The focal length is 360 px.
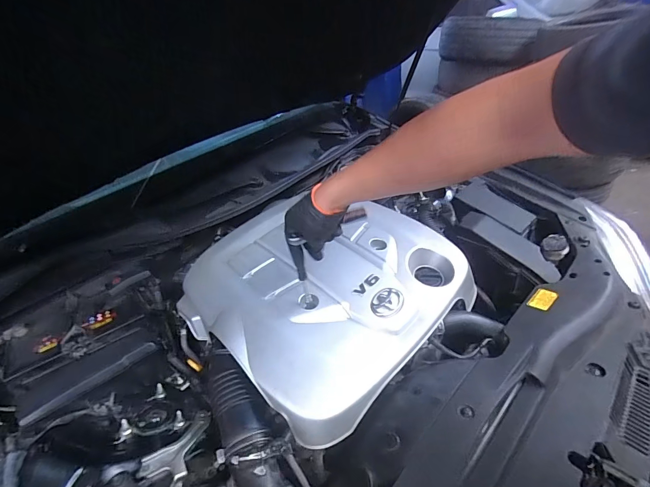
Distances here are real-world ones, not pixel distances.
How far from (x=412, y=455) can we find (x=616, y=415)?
407mm

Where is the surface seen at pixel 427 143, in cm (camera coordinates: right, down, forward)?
(12.0, -11.8, 42.0)

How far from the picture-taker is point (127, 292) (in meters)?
0.86

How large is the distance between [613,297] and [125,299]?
1151 mm

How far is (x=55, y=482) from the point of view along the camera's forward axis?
1.925 ft

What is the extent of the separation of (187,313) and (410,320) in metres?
0.49

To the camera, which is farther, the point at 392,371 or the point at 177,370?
the point at 177,370

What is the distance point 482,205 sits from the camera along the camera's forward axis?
3.531 ft

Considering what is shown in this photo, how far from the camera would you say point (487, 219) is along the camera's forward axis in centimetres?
103.8

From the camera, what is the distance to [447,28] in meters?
2.46

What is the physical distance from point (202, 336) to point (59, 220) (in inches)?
19.39

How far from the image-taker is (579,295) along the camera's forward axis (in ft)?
2.78

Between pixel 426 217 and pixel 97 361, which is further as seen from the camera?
pixel 426 217

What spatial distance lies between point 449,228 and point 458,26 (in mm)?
1919

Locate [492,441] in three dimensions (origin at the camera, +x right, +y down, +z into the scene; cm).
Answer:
(28.7, 34.1, 61.6)

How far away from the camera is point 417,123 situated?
0.44m

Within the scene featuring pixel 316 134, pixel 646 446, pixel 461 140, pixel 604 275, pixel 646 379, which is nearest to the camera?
pixel 461 140

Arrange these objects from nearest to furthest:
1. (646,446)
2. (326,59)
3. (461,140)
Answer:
(461,140) → (646,446) → (326,59)

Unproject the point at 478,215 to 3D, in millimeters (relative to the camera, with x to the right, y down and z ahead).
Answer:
(450, -81, 1051)

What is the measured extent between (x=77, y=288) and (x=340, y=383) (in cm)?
66.4

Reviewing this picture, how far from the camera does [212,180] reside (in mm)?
1104

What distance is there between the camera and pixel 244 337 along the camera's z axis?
2.272 feet

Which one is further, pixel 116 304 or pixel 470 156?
pixel 116 304
